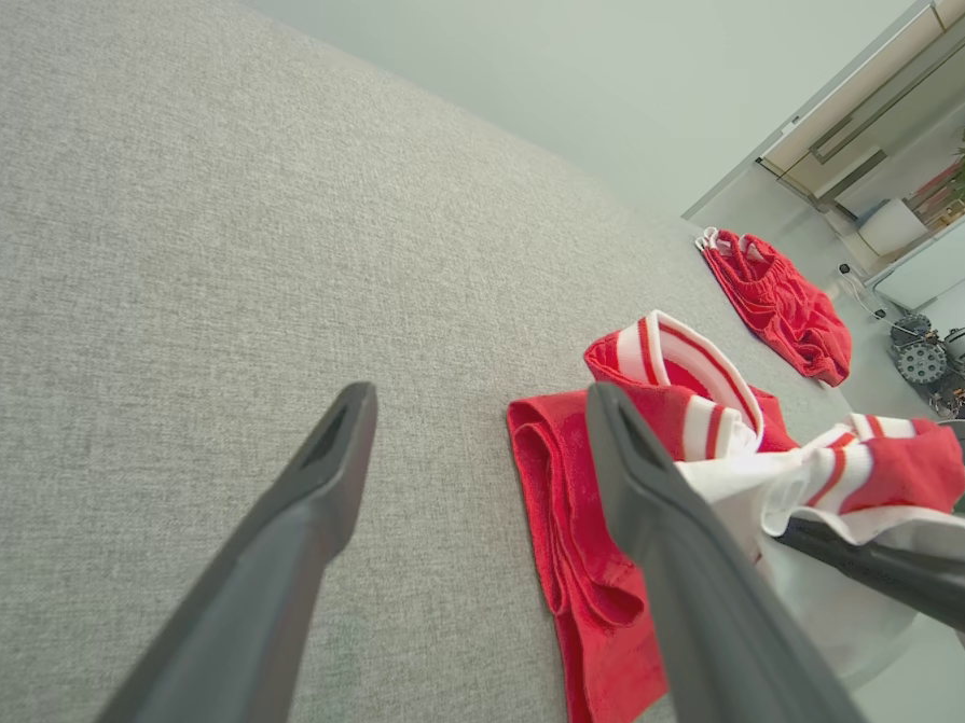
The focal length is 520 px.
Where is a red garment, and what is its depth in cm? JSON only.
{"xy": [782, 305], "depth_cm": 49.3}
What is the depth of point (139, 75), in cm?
22.6
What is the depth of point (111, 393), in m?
0.154
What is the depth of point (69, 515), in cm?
13.6
